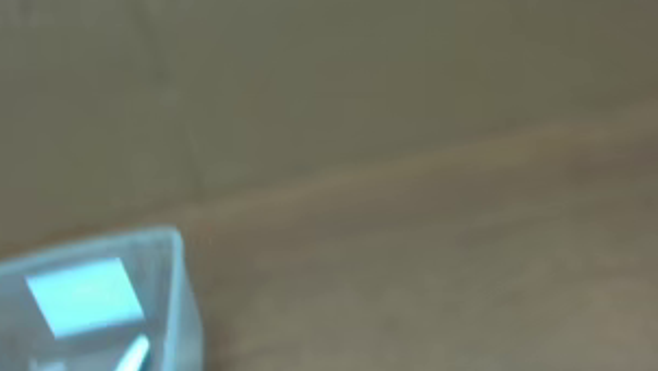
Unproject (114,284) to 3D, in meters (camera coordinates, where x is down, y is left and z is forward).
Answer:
(0.082, 0.177, 0.575)

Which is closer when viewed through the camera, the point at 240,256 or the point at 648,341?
the point at 648,341

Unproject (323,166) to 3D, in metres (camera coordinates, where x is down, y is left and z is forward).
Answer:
(-0.019, 0.006, 0.780)

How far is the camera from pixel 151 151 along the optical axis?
0.75 meters

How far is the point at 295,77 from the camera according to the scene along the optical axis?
722mm

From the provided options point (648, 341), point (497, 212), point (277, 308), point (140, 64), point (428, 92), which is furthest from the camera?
point (428, 92)

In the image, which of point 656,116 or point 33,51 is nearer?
point 33,51

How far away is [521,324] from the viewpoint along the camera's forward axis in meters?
0.53

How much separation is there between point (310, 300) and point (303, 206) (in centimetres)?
14.8

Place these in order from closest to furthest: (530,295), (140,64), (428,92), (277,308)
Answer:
(530,295) → (277,308) → (140,64) → (428,92)

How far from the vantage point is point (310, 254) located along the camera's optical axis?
0.66 m

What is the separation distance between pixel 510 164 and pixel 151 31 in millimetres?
375

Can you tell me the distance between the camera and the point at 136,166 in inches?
29.78

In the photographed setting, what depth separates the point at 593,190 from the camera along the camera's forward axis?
0.65m

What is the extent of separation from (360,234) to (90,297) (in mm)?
249

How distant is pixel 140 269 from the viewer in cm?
57.0

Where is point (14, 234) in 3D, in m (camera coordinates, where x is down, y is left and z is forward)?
(0.056, 0.355, 0.784)

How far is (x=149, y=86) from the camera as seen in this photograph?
711 millimetres

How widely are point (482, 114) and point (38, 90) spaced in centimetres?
45.8

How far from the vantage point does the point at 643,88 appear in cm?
76.8

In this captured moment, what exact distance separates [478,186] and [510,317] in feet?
0.61

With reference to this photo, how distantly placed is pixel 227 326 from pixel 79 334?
12.9 centimetres
